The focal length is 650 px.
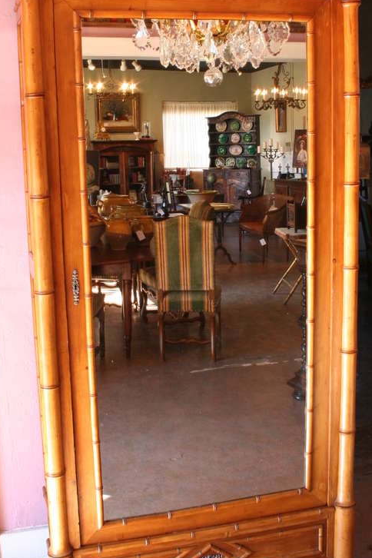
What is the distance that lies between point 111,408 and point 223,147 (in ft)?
3.31

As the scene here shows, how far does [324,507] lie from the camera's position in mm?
2348

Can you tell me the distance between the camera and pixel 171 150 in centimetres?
230

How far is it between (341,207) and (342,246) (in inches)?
5.2

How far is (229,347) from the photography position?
7.70 feet

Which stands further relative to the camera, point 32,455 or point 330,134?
point 32,455

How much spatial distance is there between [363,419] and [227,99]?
7.69ft

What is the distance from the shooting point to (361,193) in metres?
7.48

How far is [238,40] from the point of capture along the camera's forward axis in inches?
82.6

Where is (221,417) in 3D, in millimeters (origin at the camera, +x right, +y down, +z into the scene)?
(127, 490, 2342)

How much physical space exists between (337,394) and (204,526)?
2.08ft

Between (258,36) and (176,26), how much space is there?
273mm

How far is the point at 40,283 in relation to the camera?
77.2 inches

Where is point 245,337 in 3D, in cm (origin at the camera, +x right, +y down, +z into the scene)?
(21, 21, 236)

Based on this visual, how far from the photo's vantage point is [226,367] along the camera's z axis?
2.34 meters

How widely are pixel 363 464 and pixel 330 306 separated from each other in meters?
1.42

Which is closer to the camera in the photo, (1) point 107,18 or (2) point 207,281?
(1) point 107,18

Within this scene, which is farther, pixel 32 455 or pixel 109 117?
pixel 32 455

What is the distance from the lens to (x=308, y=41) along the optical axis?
81.2 inches

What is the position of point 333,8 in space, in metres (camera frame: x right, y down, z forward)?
(0.48, -0.87, 2.06)

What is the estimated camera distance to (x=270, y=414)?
234 cm
